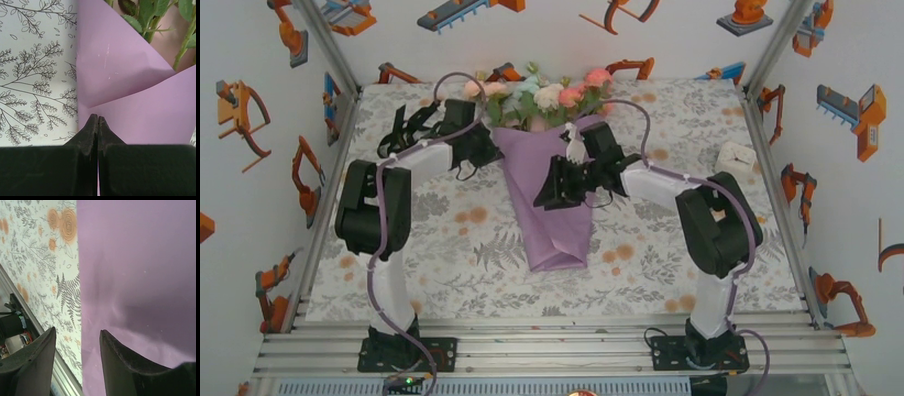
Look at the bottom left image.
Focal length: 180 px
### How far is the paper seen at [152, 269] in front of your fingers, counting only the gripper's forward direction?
2 inches

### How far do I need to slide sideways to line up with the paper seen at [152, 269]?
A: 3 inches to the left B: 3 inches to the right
B

